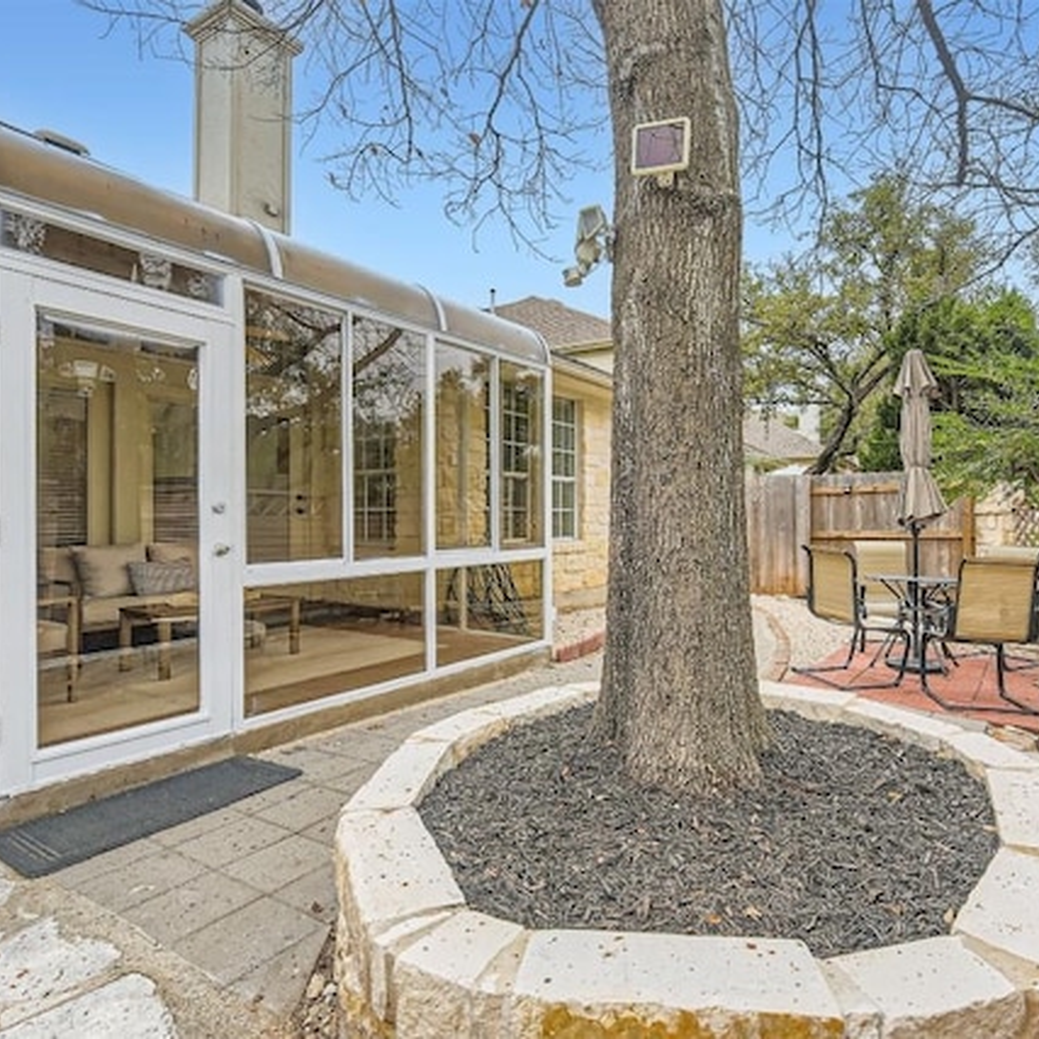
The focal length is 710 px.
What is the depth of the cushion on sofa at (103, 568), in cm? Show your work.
Opposite edges: (70, 558), (145, 558)
Actual size ≈ 39.0 cm
Size in the image = 145 − 70 = 75 px
Distance from the camera = focal length × actual size / size in the image = 710 × 39.0 / 75 = 369.2 cm
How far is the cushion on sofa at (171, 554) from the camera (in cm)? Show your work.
Opposite edges: (146, 550), (196, 553)
Actual size ≈ 26.5 cm
Size in the image = √((196 − 146)² + (553 − 550)²) = 50 px
Distance from the camera = focal length × actual size / size in the image = 710 × 26.5 / 50 = 376.3 cm
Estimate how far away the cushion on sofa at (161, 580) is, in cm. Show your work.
Opposite edges: (127, 579), (196, 574)
Actual size ≈ 36.3 cm
Size in the image = √((196 − 127)² + (579 − 574)²) = 69 px
Distance from the camera = focal length × actual size / size in the image = 710 × 36.3 / 69 = 373.5 cm
